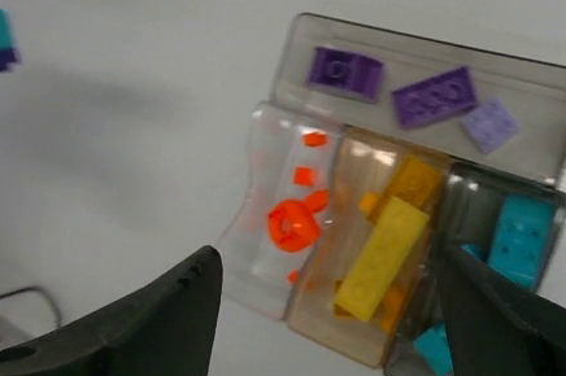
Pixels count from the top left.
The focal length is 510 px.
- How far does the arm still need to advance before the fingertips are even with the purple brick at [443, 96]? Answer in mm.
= 231
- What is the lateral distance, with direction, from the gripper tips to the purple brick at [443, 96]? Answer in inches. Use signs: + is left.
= -3.5
